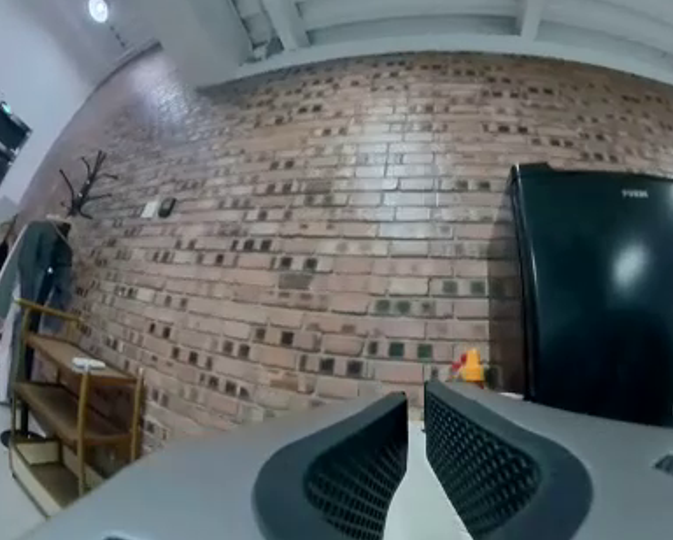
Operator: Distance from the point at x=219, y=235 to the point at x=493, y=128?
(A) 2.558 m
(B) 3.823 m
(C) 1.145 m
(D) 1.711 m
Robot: (C)
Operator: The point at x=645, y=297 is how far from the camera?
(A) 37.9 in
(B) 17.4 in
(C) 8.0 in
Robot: (C)
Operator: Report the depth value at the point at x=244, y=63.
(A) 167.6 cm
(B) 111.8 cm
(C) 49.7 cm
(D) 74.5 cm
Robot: (A)
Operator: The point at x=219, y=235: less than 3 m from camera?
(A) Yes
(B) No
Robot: (A)
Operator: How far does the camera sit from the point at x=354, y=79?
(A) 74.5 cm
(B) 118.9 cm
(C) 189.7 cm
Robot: (B)
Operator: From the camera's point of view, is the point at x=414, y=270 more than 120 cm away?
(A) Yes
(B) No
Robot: (B)
